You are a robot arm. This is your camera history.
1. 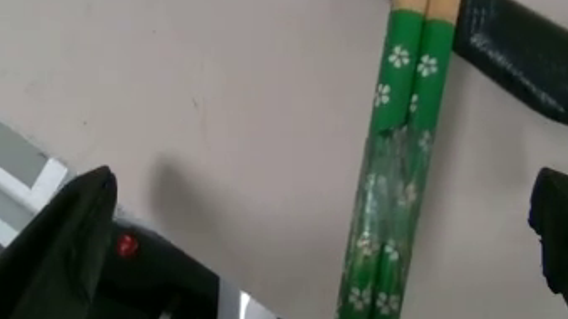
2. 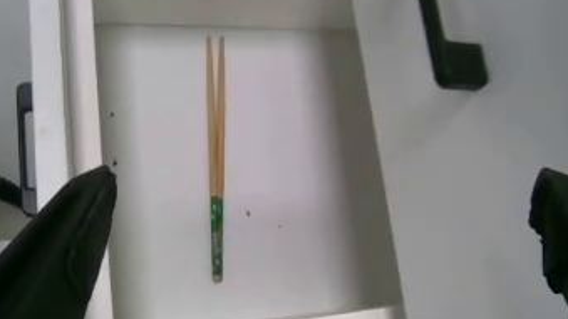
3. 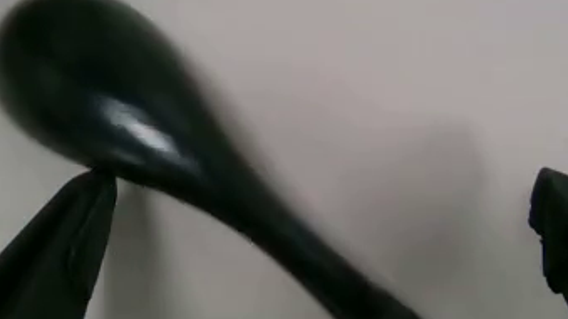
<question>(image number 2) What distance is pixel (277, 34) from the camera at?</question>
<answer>about 21.8 inches</answer>
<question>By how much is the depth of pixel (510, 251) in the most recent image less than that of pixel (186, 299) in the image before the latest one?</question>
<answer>12.9 inches</answer>
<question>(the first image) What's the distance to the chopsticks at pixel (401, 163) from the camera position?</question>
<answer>about 4.4 inches</answer>
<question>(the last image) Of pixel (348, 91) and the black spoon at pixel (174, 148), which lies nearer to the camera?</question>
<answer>the black spoon at pixel (174, 148)</answer>
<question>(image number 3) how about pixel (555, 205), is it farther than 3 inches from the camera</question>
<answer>yes</answer>
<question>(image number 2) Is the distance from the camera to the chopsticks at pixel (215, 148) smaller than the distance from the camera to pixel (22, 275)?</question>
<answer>no</answer>
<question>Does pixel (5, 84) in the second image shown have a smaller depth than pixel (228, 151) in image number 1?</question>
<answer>no</answer>
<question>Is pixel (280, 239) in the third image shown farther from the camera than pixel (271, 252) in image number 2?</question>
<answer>no</answer>
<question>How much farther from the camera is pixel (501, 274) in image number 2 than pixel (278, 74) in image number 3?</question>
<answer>4.7 inches</answer>
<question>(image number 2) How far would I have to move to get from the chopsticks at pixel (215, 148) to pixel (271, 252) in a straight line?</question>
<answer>about 4.3 inches</answer>
